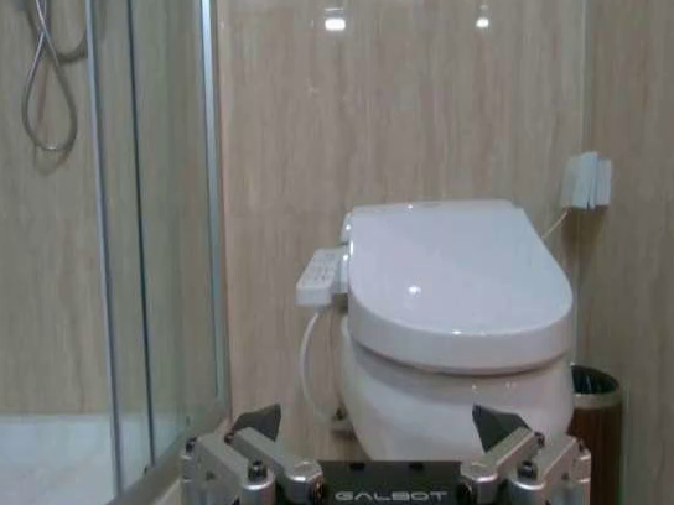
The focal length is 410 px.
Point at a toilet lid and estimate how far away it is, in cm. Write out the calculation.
Pixel: (459, 289)
Edges: (349, 291), (567, 283)
Size in the image = √((567 - 349)² + (291 - 283)²) = 218 px
True size ≈ 34.9 cm
Depth = focal length × true size / size in the image = 410 × 34.9 / 218 = 65.6 cm
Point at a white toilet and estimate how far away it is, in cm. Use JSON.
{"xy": [456, 323], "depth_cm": 54.8}
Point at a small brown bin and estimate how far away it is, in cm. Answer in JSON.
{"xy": [596, 422], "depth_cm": 96.3}
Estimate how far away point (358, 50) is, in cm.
121.5
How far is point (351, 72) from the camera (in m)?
1.218
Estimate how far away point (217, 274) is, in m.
1.236
